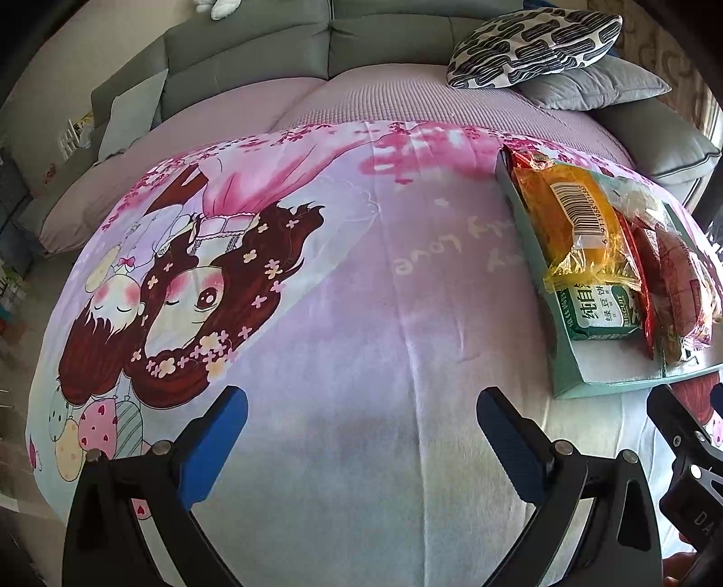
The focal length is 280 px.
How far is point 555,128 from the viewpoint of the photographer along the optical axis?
0.30m

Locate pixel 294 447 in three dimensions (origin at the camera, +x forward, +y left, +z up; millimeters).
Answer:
(136, 36, -74)

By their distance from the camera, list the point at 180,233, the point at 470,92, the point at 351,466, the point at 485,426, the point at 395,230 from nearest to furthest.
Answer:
the point at 485,426, the point at 351,466, the point at 395,230, the point at 180,233, the point at 470,92

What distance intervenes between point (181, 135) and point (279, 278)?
2.180 feet

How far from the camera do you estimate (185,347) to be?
0.17m

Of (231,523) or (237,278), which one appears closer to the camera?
(231,523)

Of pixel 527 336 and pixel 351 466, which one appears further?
pixel 527 336

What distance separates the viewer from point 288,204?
23.8 cm

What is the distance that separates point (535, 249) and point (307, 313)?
0.524 feet

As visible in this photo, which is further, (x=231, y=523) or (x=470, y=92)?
(x=470, y=92)

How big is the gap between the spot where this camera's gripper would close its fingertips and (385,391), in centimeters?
2.3

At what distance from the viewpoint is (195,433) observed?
7.3 cm

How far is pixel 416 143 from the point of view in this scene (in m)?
0.28

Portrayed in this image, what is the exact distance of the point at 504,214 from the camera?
207 millimetres

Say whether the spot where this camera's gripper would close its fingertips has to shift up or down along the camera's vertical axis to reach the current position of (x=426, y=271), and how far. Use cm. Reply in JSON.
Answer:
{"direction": "up", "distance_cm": 6.1}

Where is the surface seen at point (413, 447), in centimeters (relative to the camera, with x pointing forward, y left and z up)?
(13.0, -2.8, -7.0)

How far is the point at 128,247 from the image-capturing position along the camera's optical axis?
9.09 inches

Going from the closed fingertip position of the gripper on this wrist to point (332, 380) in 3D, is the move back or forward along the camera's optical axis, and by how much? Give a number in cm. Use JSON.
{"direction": "forward", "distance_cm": 2.3}

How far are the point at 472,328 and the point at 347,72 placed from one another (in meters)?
0.85

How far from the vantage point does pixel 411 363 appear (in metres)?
0.15

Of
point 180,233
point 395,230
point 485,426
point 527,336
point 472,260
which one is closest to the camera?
point 485,426

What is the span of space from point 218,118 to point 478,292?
724mm

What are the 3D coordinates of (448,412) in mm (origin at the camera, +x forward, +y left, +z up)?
(136, -47, -54)

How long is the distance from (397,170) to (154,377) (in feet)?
0.94

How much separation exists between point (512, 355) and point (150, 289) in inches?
11.75

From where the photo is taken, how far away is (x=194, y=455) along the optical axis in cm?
6.4

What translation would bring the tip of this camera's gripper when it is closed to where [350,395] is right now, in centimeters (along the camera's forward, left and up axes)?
(1.8, 0.5, -1.2)
